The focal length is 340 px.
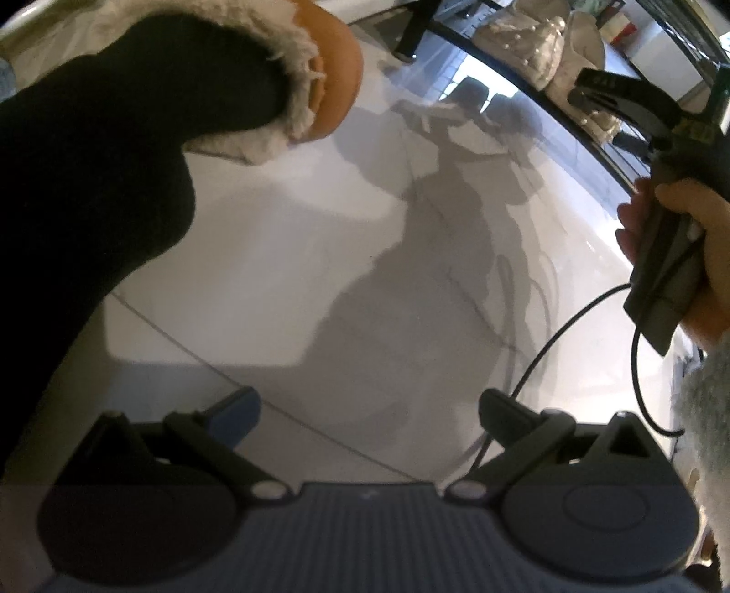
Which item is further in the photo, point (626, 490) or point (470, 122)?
point (470, 122)

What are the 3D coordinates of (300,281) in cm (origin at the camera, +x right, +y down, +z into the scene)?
(-3.9, -1.7, 19.4)

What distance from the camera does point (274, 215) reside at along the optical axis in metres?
0.201

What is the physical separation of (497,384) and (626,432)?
0.468ft

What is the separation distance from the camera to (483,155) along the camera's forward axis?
0.286 metres

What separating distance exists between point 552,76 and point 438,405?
1.094 feet

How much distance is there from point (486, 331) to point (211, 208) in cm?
19.8

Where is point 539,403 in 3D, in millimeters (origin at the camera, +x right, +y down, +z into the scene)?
(126, 68, 222)

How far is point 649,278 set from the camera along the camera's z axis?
0.135 meters

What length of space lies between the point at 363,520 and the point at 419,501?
0.012 metres

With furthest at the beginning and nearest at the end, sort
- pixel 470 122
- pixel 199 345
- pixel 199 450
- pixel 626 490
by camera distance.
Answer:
pixel 470 122, pixel 199 345, pixel 199 450, pixel 626 490

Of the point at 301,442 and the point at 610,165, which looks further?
the point at 610,165

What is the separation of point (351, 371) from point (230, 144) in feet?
0.545

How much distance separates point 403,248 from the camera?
224mm

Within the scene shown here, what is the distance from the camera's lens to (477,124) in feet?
0.989

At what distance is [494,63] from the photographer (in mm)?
276

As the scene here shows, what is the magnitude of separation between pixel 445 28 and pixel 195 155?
288mm

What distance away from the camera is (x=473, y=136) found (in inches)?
11.45

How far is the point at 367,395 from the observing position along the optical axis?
18.7 cm

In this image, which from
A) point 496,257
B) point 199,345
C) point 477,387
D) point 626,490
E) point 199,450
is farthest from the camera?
point 496,257

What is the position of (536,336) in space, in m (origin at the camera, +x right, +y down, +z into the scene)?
(0.130, 0.020, 0.240)

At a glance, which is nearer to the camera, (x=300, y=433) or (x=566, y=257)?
(x=300, y=433)

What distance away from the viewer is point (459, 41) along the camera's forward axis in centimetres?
27.1
